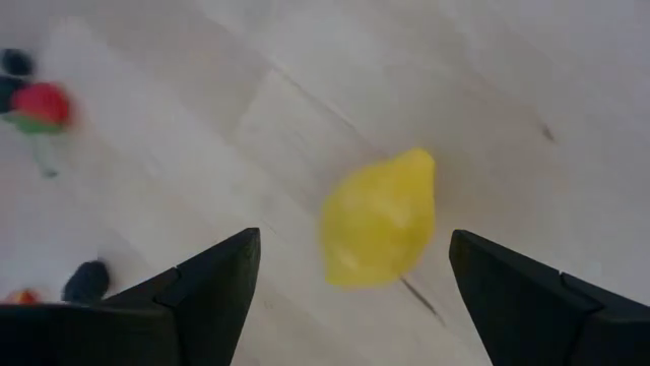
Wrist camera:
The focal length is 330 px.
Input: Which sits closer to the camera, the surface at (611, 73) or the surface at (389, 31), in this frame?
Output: The surface at (611, 73)
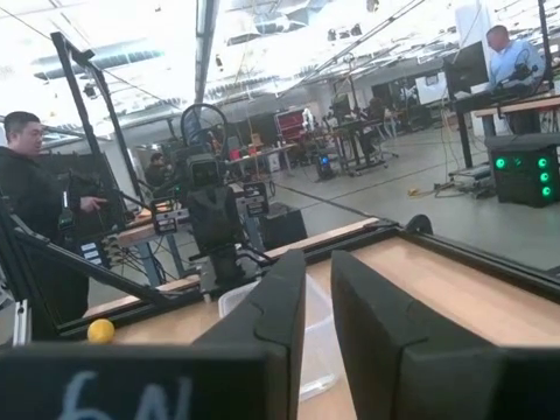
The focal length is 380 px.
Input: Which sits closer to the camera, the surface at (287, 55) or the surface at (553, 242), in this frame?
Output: The surface at (553, 242)
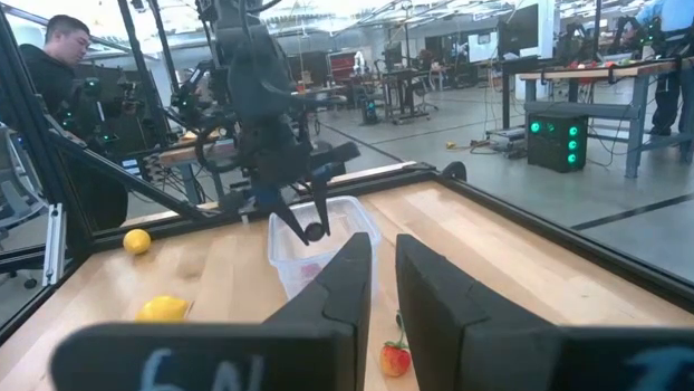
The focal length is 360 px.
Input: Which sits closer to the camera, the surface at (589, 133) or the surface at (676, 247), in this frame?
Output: The surface at (676, 247)
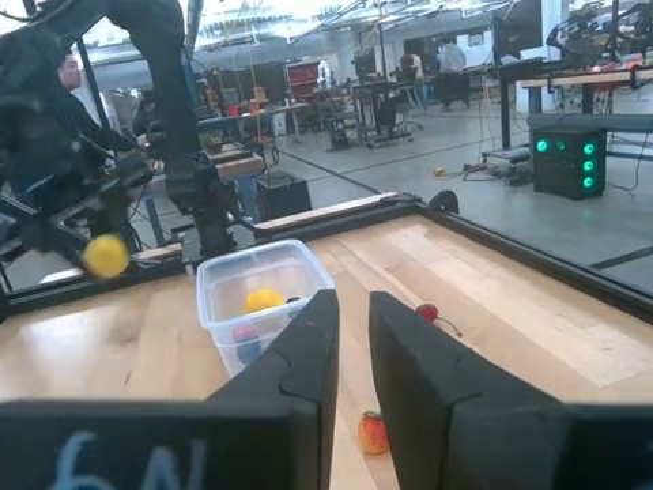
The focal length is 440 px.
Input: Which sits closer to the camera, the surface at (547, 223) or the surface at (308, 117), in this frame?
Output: The surface at (547, 223)
